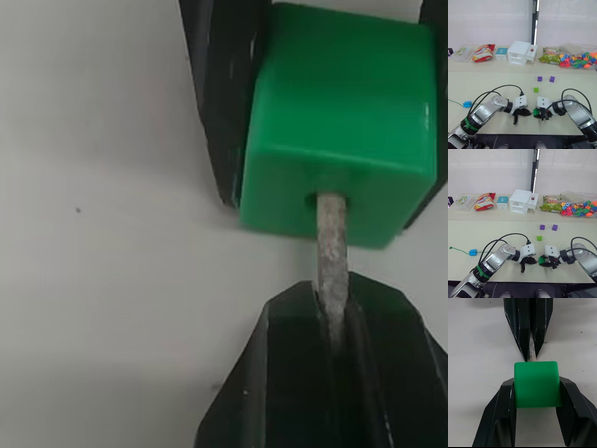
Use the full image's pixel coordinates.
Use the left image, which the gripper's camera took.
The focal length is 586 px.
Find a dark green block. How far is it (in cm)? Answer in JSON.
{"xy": [341, 126], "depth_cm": 7.9}
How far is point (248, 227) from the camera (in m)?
0.10
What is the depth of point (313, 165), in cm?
8.0
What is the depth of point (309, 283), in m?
0.09
